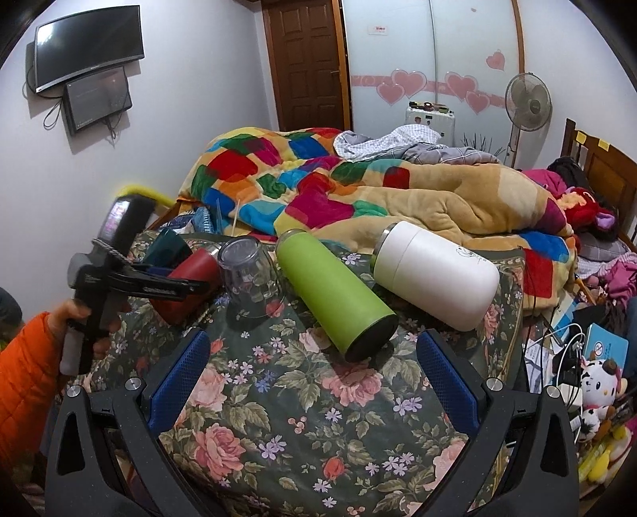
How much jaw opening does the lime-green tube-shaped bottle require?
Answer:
5.9cm
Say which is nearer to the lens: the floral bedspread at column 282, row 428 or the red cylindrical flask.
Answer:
the floral bedspread
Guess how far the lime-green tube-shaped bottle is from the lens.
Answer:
21.0cm
